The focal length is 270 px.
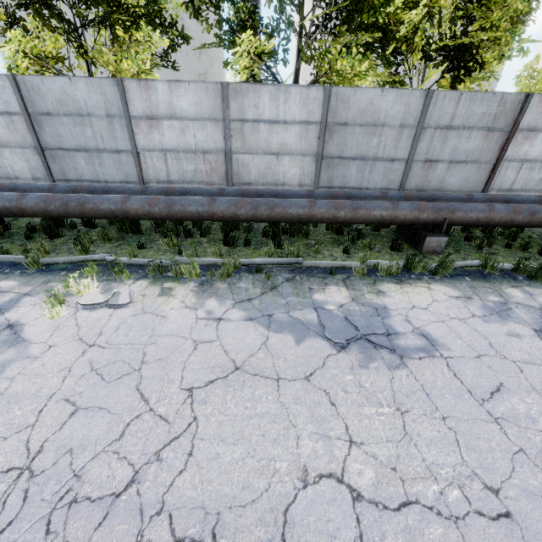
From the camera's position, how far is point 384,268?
6.45m

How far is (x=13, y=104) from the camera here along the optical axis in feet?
25.4

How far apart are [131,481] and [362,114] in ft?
31.0

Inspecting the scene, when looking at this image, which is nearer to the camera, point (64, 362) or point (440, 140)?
point (64, 362)

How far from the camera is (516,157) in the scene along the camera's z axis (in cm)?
878

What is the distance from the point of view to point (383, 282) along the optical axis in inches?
234

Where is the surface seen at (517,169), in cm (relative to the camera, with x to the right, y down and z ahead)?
(819, -336, 899)

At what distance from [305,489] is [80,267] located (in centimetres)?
619

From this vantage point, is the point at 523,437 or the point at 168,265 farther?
the point at 168,265

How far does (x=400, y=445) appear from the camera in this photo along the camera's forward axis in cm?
309

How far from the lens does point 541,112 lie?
8125mm

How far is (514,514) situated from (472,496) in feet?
1.15

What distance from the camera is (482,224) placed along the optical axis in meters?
6.78

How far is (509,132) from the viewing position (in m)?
8.30

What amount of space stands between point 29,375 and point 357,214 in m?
6.70

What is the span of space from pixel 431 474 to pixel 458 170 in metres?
9.29

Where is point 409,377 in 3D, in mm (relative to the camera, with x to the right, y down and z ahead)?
(1977, 1517, 3869)

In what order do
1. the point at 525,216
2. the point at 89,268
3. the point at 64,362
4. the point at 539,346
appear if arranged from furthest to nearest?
1. the point at 525,216
2. the point at 89,268
3. the point at 539,346
4. the point at 64,362

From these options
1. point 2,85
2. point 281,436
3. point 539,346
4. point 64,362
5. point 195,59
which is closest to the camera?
point 281,436

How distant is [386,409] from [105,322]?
4.55 metres

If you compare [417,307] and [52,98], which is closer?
[417,307]

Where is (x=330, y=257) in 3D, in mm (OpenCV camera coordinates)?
(1514, -354, 6871)

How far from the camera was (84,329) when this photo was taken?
14.7 feet
